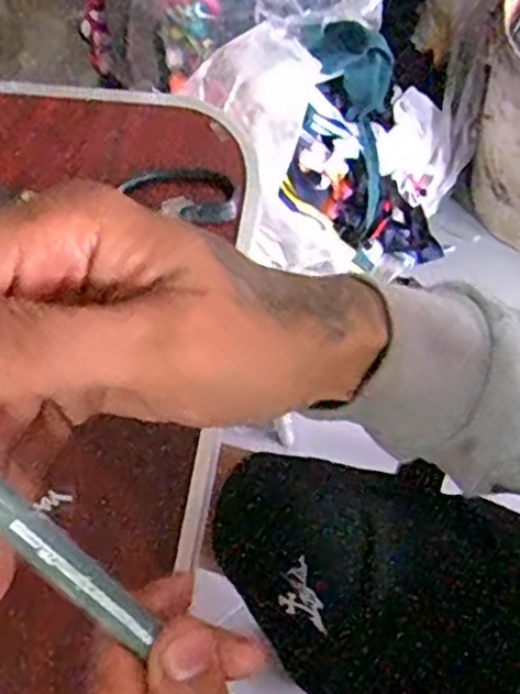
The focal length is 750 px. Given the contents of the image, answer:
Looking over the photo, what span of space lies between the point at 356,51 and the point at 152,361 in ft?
2.950

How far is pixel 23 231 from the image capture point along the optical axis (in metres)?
0.185

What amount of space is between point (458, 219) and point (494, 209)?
61 mm

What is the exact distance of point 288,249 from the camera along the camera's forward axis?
1.069 metres

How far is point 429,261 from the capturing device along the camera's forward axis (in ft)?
3.875

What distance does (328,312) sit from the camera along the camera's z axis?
22.6 centimetres

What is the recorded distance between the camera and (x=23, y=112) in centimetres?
53.1

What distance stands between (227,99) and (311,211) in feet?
0.697

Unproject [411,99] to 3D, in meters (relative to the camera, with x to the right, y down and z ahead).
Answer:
(0.224, -0.361, 1.086)

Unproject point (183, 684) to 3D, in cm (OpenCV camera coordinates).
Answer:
(-2.1, 9.4, 21.1)

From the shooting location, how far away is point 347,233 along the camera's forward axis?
1.124 meters

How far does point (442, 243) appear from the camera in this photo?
1192mm

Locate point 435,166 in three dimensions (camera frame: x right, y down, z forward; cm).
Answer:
(27.1, -27.6, 113.4)

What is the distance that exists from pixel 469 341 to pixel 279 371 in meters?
0.097

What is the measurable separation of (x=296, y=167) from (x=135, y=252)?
2.918 feet

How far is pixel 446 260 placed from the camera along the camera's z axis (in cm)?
119.4

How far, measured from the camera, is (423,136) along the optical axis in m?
1.117

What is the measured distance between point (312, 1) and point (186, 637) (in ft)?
3.131
